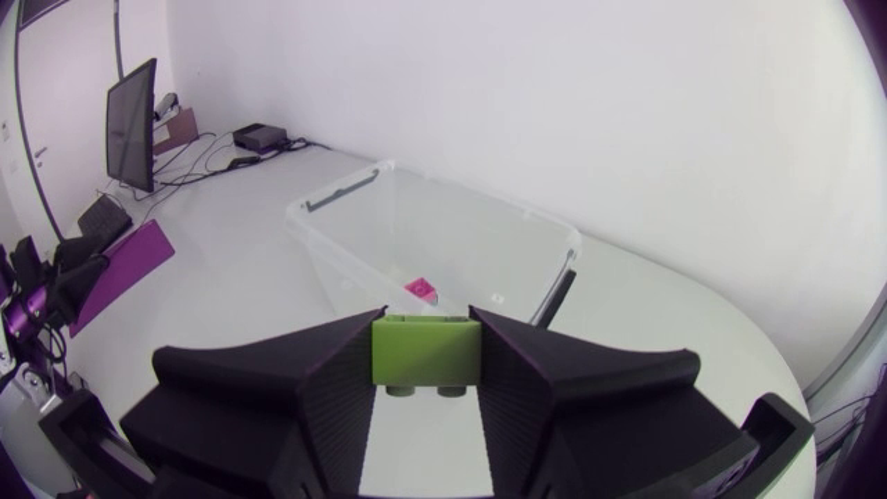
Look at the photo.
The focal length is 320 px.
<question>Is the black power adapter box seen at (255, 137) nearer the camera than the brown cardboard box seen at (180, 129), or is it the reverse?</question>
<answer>the black power adapter box</answer>
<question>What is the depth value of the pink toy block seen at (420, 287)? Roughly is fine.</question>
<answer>17 inches</answer>
